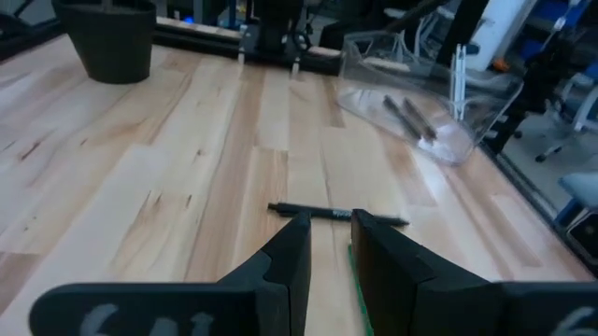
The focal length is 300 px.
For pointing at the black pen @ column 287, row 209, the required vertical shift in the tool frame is down.
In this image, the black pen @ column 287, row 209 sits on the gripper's left.
